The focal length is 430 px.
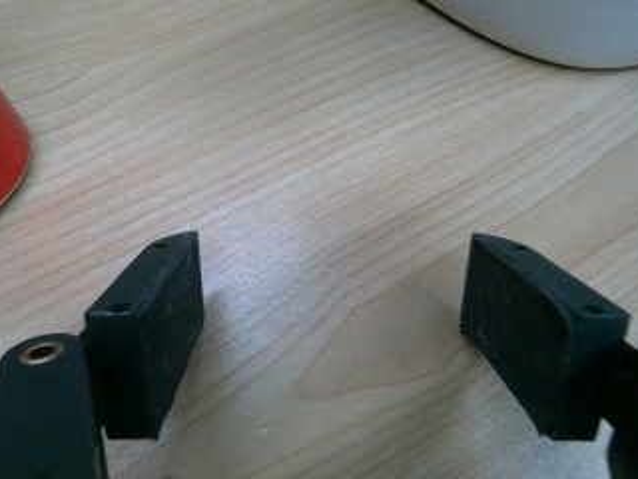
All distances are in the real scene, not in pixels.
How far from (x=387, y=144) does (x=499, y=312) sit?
0.07 meters

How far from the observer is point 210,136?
132 millimetres

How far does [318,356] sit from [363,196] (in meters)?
0.05

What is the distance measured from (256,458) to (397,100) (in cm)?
11.5

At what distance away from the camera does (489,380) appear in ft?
0.33

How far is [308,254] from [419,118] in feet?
0.20

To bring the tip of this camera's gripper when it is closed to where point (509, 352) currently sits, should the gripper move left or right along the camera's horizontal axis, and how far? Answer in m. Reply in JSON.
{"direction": "right", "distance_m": 0.031}

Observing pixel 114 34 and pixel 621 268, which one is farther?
pixel 114 34

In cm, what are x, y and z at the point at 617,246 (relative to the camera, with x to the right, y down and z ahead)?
(8.0, 0.2, 12.2)

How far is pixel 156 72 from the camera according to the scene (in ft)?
0.48

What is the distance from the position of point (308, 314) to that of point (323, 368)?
0.53 inches

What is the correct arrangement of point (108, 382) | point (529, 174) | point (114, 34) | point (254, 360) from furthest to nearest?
point (114, 34) → point (529, 174) → point (254, 360) → point (108, 382)

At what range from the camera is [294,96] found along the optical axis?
5.66 inches

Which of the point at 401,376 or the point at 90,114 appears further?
the point at 90,114

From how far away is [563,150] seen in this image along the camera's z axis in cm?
13.9

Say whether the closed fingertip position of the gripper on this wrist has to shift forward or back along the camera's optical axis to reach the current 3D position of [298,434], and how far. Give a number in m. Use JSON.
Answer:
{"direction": "back", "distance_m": 0.021}

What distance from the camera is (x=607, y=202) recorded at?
5.09 inches

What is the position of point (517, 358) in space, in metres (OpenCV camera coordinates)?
(0.034, 0.020, 0.076)

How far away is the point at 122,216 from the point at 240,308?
4.3 cm

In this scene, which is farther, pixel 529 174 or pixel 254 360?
pixel 529 174

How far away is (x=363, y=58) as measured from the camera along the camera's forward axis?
0.510 feet

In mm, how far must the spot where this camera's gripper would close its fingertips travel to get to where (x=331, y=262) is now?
1

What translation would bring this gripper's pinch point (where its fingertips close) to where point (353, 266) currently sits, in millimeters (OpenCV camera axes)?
(6, 1, 0)

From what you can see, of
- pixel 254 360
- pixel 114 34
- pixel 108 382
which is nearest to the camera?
pixel 108 382

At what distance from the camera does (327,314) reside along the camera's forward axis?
0.11 metres

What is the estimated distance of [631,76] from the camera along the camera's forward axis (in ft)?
0.52

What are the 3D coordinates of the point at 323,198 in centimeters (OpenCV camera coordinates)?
(0.1, -1.2, 12.4)
